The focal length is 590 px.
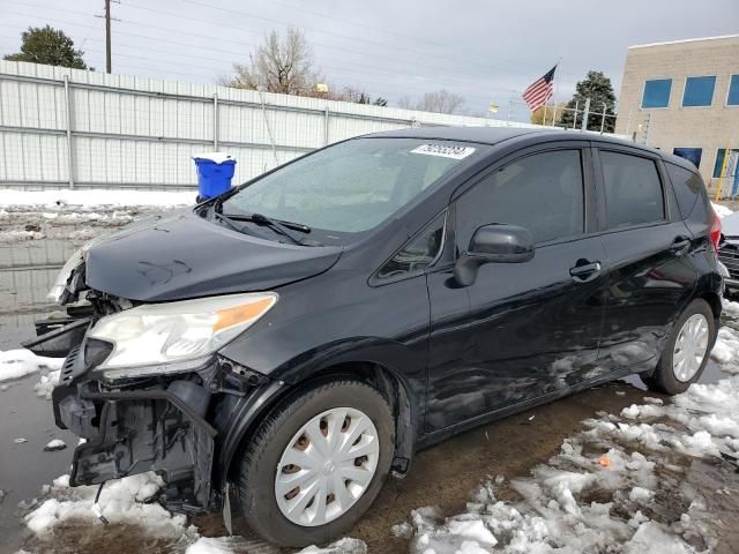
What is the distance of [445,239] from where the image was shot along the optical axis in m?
2.68

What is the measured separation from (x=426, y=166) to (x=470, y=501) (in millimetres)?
1668

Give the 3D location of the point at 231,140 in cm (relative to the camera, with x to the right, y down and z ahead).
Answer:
(-376, -373, 1603)

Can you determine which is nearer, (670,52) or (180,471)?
(180,471)

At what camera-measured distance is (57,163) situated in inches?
539

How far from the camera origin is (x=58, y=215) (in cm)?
1076

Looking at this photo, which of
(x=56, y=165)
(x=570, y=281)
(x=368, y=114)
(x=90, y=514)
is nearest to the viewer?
(x=90, y=514)

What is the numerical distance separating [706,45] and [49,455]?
126 feet

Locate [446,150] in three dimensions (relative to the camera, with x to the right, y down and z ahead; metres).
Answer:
(0.40, -0.67, 3.09)

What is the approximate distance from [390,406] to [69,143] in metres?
13.7

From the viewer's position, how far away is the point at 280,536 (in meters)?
2.32

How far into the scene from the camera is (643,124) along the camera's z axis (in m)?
35.2

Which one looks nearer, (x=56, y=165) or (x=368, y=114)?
(x=56, y=165)

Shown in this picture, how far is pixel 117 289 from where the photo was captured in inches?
90.0

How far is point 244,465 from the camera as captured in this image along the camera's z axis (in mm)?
2182

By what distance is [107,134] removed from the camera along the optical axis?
14195mm

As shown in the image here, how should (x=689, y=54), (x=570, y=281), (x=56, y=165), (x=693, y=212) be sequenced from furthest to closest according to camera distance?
1. (x=689, y=54)
2. (x=56, y=165)
3. (x=693, y=212)
4. (x=570, y=281)

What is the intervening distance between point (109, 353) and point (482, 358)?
5.34 feet

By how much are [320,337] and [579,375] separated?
186cm

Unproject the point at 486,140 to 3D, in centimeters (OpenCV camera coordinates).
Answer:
(62, -73, 312)

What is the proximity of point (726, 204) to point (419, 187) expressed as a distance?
2747cm

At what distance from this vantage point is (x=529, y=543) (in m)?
2.53

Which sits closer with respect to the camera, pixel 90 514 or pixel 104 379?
pixel 104 379
